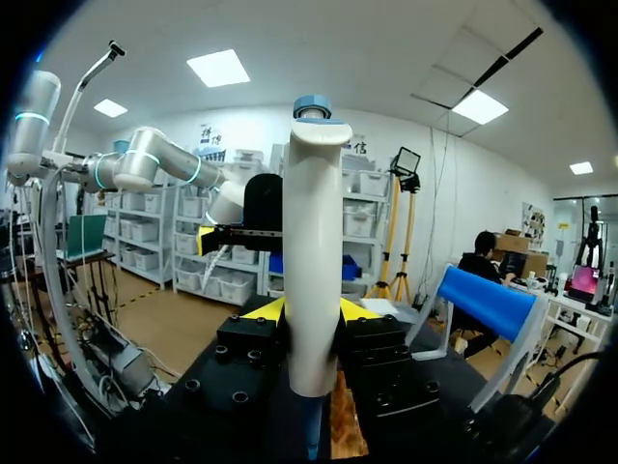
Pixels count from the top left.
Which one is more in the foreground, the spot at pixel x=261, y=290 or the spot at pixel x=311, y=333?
the spot at pixel x=311, y=333
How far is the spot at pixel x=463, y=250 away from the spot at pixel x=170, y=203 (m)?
around 4.11 m
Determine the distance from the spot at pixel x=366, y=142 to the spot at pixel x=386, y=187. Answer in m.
around 0.86 m
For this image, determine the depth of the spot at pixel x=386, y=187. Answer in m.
around 1.91 m
